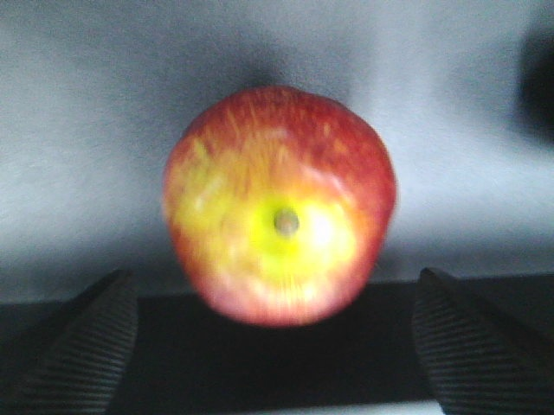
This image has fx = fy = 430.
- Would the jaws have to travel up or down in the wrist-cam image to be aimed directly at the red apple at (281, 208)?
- up
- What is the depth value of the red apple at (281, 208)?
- 10.7 cm
